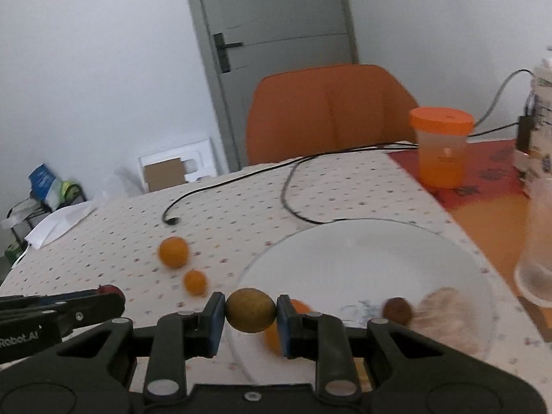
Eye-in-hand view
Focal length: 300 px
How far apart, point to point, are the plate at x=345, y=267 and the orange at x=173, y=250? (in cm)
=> roughly 18.8 centimetres
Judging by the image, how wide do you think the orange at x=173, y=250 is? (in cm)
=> About 3.8 centimetres across.
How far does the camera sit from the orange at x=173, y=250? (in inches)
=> Around 13.3 inches.
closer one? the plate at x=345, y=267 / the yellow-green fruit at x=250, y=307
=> The yellow-green fruit, it seems.
